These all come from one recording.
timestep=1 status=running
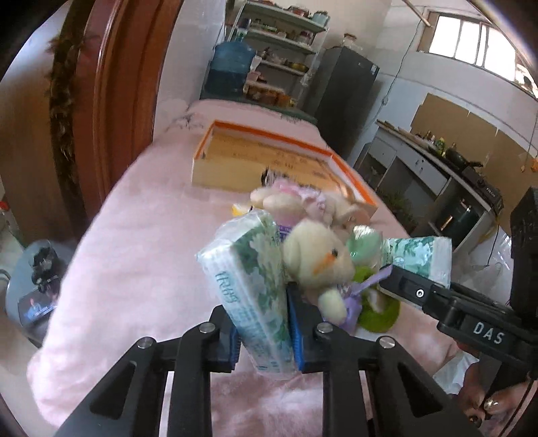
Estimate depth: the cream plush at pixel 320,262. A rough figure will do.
5 inches
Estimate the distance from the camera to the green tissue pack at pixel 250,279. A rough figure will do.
3 inches
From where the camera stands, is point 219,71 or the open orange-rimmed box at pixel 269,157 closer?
the open orange-rimmed box at pixel 269,157
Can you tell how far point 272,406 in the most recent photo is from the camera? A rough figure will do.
4 inches
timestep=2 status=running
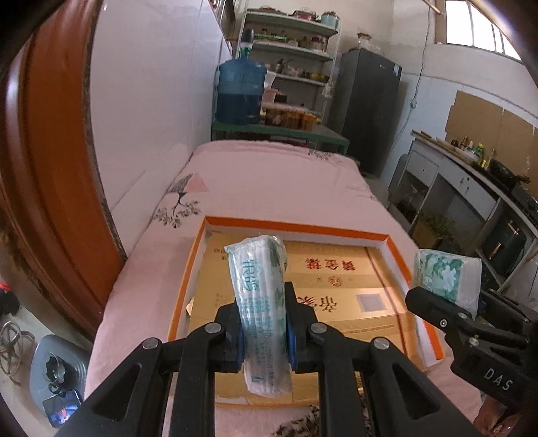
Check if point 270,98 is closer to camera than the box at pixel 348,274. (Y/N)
N
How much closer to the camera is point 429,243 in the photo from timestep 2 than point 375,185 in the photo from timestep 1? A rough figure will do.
20 inches
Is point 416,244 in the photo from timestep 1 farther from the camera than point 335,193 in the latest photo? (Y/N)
N
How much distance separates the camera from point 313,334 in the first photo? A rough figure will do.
3 inches
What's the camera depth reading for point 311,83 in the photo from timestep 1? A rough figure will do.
78 inches
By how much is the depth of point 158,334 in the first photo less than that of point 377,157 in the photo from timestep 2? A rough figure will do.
79 inches
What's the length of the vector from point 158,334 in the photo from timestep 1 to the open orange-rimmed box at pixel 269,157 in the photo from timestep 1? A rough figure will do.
14 inches
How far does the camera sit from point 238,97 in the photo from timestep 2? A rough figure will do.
37 inches
